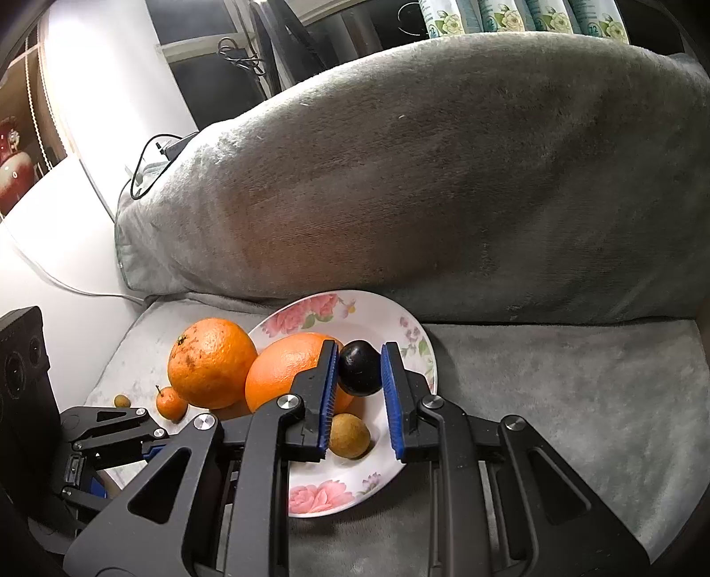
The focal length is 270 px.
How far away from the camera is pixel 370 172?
144mm

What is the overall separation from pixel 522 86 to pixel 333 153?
0.108 meters

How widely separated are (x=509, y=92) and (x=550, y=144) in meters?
0.032

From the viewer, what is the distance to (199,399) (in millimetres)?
150

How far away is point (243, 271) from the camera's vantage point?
0.821ft

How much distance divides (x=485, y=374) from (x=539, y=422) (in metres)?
0.053

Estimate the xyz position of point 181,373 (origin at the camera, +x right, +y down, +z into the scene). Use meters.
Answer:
(-0.116, 0.061, 0.146)

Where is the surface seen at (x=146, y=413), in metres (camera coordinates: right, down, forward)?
(-0.130, 0.082, 0.116)

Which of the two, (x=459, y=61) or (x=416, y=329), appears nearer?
(x=459, y=61)

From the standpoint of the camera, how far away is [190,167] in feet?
0.627

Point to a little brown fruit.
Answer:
[121, 401]

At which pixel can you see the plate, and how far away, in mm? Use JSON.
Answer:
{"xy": [400, 320], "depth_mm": 191}

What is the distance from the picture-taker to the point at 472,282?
0.175 m

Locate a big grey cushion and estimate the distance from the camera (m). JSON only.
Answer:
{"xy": [422, 178], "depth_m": 0.136}

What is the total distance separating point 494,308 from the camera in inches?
7.04

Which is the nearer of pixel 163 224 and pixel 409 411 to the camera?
pixel 409 411

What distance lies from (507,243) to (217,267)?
0.269 meters

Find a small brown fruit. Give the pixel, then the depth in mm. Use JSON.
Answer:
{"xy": [349, 435], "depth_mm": 137}

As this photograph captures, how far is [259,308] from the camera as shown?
12.14 inches

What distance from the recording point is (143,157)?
11.34 inches

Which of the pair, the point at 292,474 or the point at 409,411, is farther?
the point at 292,474
